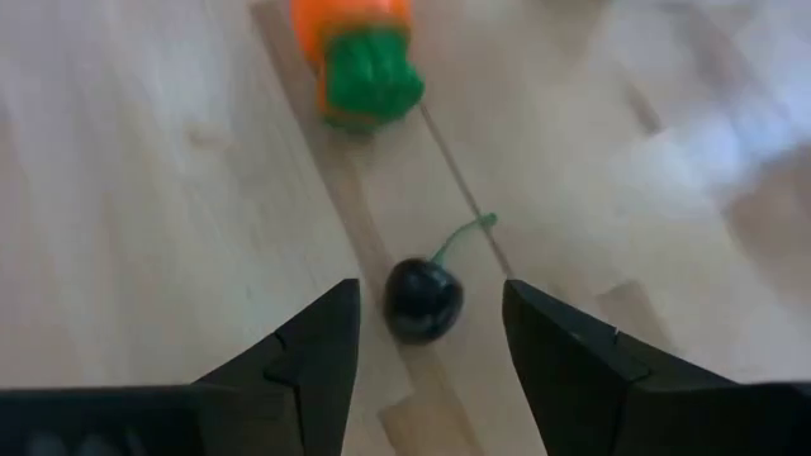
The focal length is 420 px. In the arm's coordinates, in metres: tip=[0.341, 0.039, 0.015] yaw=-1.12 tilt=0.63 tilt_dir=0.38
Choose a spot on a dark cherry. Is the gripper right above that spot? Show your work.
Dark cherry: pixel (422, 300)
Where the gripper would land: (438, 301)
Error right in the image ≈ -0.004 m
Error up in the image ≈ 0.000 m
Image right, in the arm's axes = (cos(yaw), sin(yaw)) = (cos(-1.12), sin(-1.12)) = (0.436, -0.900)
Image up, in the arm's axes = (-sin(yaw), cos(yaw)) = (0.900, 0.436)
Move = error right · image right + error up · image up = -0.004 · (0.436, -0.900) + 0.000 · (0.900, 0.436) = (-0.002, 0.004) m
Goal = tip + move = (0.341, 0.039) + (-0.002, 0.004) = (0.339, 0.043) m
Distance to move = √((-0.002)² + 0.004²) = 0.004 m
Lined up (within 0.02 m)? 0.004 < 0.02, so yes
